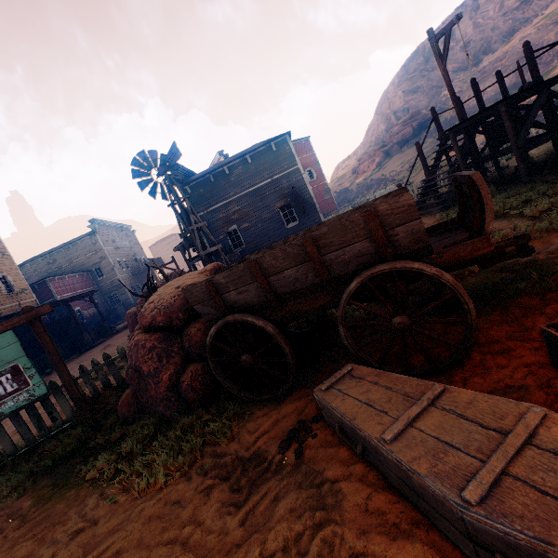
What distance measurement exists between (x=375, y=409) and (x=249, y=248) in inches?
744

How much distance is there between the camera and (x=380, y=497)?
184 cm

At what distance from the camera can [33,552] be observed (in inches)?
108

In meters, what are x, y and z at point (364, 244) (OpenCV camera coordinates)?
(0.78, -0.32, 2.77)

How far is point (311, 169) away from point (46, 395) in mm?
37992

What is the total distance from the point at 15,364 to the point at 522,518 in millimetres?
6033

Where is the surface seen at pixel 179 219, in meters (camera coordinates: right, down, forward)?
(-5.22, -3.08, 15.33)

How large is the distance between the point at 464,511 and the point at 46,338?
18.6 ft

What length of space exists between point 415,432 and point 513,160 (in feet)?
62.5

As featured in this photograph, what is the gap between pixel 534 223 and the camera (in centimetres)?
544

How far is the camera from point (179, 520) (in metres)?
2.44

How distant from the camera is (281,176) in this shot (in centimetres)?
1962

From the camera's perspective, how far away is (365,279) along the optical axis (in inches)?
108

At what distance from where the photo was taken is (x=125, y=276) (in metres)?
38.9

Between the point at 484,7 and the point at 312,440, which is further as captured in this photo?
the point at 484,7

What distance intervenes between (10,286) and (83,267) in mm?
16116

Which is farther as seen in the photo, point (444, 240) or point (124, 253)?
point (124, 253)

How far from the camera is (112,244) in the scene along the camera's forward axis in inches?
1569

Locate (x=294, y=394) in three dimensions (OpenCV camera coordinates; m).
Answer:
(0.17, 1.34, 3.47)

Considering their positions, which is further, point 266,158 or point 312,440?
point 266,158

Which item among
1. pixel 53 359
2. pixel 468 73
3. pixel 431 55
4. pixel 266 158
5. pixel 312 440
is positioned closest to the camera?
pixel 312 440

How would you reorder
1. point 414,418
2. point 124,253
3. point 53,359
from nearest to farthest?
1. point 414,418
2. point 53,359
3. point 124,253

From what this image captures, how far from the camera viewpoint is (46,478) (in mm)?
4167
